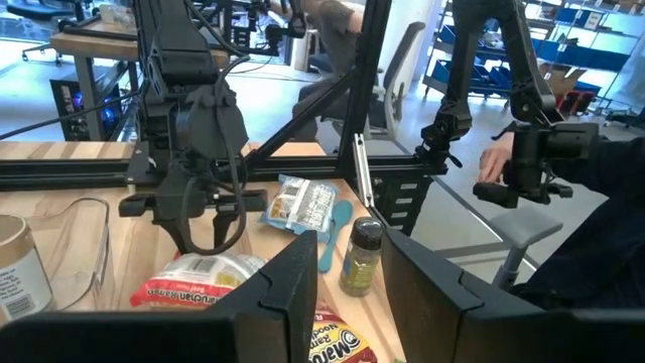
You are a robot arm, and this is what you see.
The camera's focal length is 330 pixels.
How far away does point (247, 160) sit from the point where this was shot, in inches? 24.9
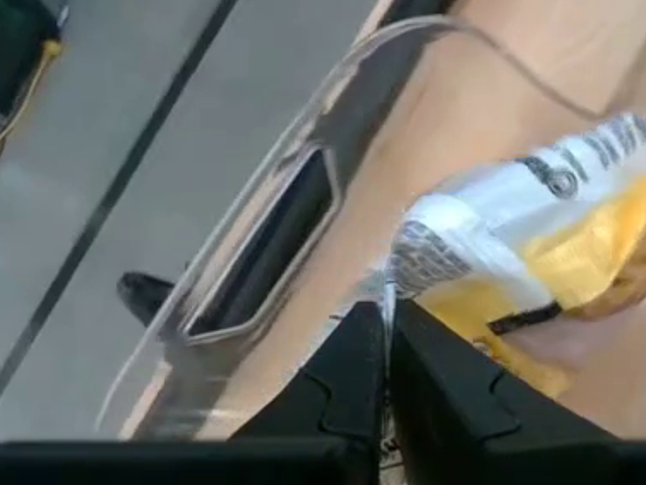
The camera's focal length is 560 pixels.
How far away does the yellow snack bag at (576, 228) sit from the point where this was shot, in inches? 3.7
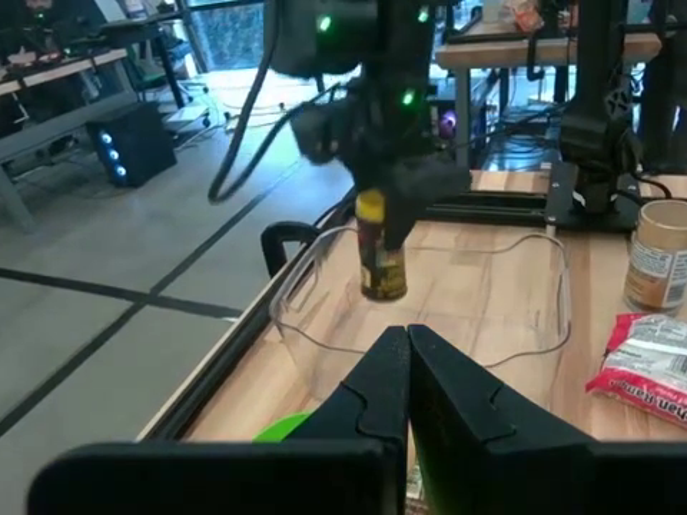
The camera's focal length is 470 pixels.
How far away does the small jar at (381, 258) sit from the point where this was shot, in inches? 17.4
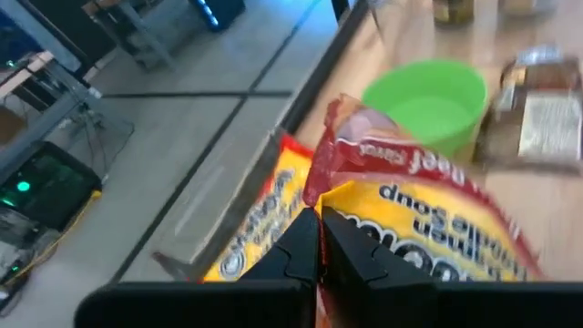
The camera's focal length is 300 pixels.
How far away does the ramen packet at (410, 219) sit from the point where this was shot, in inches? 4.3
